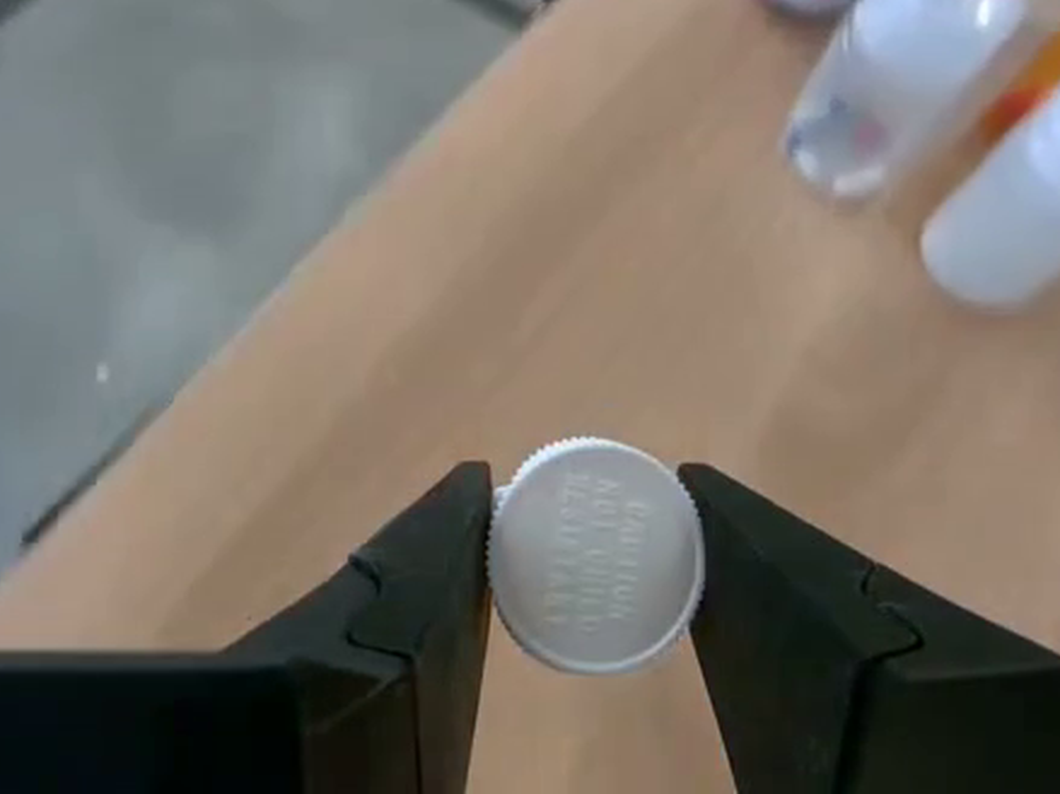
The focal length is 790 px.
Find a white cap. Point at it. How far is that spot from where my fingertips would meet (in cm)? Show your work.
Where the fingertips would meet: at (599, 503), depth ≈ 11.0 cm
White cap: at (595, 556), depth ≈ 9.0 cm
Forward = object depth - fingertip depth = 9.0 - 11.0 = -2.0 cm
Right of the fingertips ≈ -0.2 cm
Down from the fingertips ≈ 0.3 cm
Distance = sqrt(forward^2 + right^2 + down^2) = sqrt((-2.0)^2 + (-0.2)^2 + 0.3^2) = 2.0 cm
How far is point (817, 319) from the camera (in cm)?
19.7
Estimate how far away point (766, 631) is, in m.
0.076
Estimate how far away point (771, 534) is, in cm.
8.3
